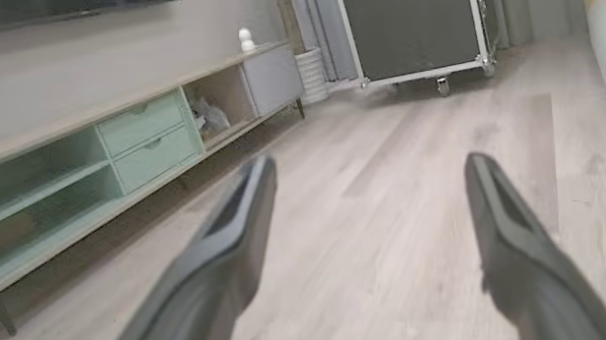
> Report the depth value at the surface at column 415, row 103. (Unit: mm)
2592 millimetres.
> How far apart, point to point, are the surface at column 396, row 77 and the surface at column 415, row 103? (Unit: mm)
180 millimetres.
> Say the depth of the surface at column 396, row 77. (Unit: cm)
259.2 centimetres.
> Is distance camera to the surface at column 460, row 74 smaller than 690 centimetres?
Yes.
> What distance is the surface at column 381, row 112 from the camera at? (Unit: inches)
102.3 inches.
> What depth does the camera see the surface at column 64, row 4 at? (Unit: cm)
202.8 centimetres.
